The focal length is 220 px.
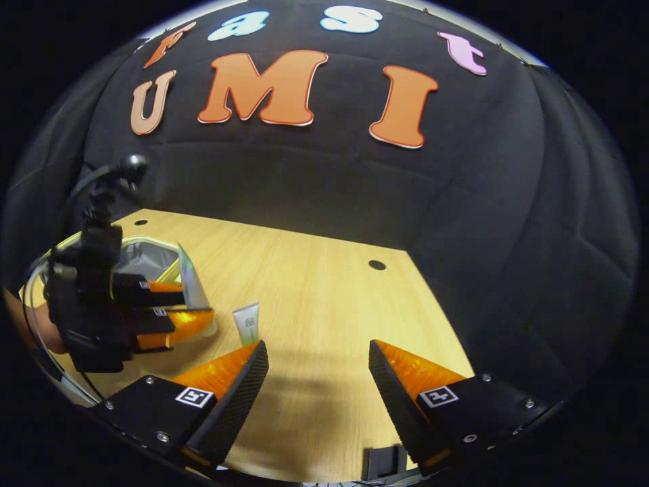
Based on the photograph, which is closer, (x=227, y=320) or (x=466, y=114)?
(x=227, y=320)

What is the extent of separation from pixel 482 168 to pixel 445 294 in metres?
0.54

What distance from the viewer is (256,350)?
0.423ft

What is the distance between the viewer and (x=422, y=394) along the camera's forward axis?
2.57 inches

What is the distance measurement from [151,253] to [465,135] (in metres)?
0.92

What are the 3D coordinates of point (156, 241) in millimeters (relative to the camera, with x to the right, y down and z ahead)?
(-378, -8, 380)

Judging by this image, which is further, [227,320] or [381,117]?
[381,117]

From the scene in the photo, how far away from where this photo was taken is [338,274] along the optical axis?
530mm

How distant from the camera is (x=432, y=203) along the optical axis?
612 millimetres

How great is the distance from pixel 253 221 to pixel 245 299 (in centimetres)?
37.4

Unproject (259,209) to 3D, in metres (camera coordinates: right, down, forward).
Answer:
(-0.205, -0.125, 0.662)

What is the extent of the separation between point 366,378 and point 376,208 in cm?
52.2

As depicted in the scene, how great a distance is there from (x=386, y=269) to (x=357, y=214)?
20.8 centimetres

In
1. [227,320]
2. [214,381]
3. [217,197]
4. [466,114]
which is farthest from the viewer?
[217,197]

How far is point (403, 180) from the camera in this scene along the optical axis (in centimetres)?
57.9

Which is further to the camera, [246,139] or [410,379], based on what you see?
[246,139]

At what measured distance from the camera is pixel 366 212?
651mm

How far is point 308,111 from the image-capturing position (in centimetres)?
47.6

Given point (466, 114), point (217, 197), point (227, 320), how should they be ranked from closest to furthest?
point (227, 320)
point (466, 114)
point (217, 197)

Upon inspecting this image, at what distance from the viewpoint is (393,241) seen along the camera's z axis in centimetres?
70.6

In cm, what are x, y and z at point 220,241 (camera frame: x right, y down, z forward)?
(-29.7, -0.9, 56.9)

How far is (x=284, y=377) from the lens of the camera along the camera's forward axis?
0.25 m

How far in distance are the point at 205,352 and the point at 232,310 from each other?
0.374 feet
